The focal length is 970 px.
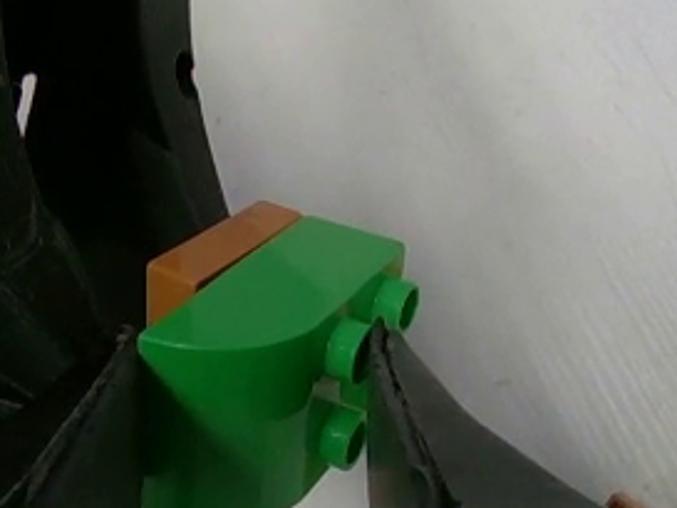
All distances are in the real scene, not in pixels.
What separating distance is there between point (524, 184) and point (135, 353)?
0.779 ft

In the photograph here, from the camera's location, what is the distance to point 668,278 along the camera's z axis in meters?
0.317

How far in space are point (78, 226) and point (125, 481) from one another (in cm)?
8.3

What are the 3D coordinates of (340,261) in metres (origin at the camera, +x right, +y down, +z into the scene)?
(0.000, 0.001, 0.157)

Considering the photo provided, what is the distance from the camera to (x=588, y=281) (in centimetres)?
33.0

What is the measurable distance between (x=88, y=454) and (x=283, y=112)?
318mm

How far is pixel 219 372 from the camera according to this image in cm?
13.3

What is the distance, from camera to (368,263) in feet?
0.514

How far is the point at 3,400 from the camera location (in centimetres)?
15.2

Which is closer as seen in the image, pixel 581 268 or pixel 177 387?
pixel 177 387

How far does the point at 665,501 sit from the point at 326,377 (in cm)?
20.4

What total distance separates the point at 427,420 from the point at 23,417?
0.144 feet

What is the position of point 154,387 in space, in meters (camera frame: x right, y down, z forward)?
(-0.026, 0.019, 0.134)

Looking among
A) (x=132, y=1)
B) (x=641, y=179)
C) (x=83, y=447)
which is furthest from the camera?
(x=641, y=179)

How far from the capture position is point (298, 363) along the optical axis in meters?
0.138

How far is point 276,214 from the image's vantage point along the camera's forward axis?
0.169m

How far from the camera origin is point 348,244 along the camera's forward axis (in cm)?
16.3

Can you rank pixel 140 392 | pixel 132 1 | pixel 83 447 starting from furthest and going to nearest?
pixel 132 1, pixel 140 392, pixel 83 447

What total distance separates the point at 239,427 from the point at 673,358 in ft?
0.700

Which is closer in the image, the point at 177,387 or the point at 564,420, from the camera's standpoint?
the point at 177,387

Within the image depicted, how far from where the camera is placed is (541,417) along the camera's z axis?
332 millimetres

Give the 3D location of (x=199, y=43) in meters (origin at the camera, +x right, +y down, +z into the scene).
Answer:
(-0.063, -0.096, 0.438)

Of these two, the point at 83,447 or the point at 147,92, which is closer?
the point at 83,447
